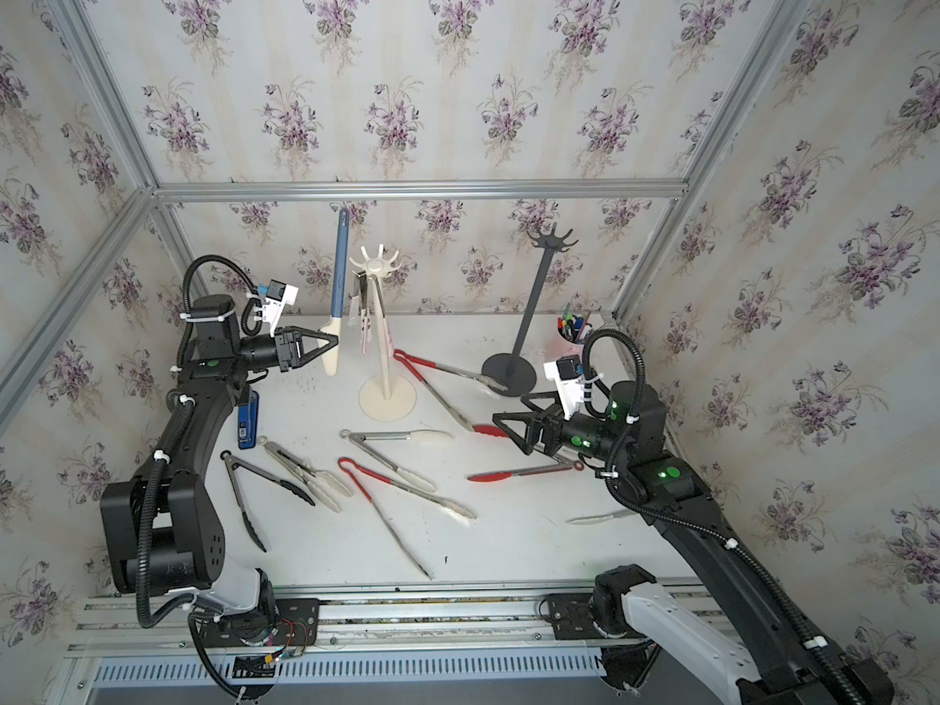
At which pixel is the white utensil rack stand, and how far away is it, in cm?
(385, 401), 104.4 cm
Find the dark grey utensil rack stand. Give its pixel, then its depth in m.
(513, 374), 1.091 m
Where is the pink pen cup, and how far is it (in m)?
(571, 328), 1.044 m
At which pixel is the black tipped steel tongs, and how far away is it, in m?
(234, 460), 0.932 m
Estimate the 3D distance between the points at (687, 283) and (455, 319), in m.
0.57
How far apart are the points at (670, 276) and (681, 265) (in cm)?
4.2
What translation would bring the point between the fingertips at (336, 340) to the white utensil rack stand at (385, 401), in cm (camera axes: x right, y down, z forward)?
7.1, 13.8, 29.8
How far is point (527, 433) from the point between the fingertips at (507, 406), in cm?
8.7
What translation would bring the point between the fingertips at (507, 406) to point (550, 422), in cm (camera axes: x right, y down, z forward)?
3.9, 1.2, -9.7
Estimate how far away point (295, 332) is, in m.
0.70
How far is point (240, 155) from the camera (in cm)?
93.2
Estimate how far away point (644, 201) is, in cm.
102.8
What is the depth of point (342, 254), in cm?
72.8
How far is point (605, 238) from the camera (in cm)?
110.6
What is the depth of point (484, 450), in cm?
97.0
